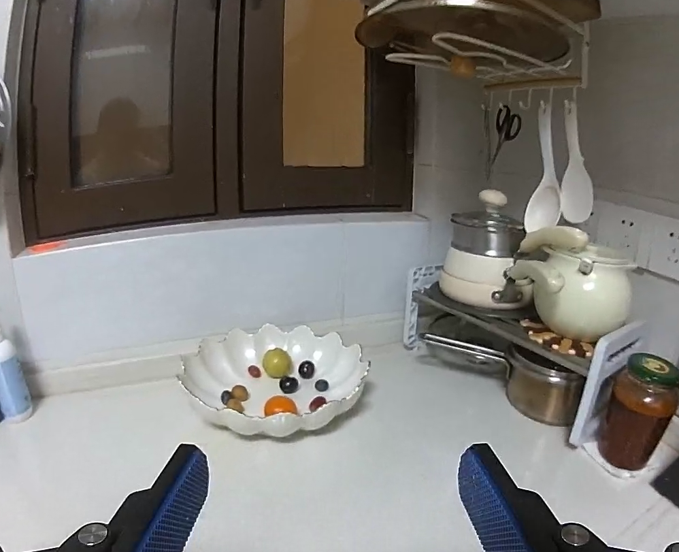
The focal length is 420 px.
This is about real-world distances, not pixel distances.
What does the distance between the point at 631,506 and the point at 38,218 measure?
39.59 inches

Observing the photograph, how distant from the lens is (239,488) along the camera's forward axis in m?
0.432

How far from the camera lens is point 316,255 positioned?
0.757m

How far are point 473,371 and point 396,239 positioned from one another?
0.290 m

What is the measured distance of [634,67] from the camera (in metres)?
0.493

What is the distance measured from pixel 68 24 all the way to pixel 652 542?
1152mm

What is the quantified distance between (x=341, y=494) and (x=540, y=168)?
57.4 cm

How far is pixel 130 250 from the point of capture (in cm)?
62.6

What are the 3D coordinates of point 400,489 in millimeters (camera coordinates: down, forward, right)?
(245, 438, 72)

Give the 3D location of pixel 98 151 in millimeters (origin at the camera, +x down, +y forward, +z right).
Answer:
(-234, 633, -420)

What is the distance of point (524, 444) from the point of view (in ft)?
1.687

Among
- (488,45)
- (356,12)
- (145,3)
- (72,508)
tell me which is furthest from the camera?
(356,12)

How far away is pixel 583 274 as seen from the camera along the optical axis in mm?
511

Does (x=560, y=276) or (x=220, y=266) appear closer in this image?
(x=560, y=276)

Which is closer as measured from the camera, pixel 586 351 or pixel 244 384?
pixel 586 351

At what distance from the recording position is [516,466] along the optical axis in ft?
1.539

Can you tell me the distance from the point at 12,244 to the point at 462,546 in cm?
77.8

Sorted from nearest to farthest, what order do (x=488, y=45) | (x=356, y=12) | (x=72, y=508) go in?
(x=72, y=508)
(x=488, y=45)
(x=356, y=12)

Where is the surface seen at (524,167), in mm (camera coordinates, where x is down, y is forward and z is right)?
(-194, 656, 313)

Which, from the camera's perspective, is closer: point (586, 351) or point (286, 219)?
point (586, 351)

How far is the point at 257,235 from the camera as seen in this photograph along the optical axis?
2.317 ft

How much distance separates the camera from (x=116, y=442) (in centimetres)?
49.6

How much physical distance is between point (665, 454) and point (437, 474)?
37.9cm
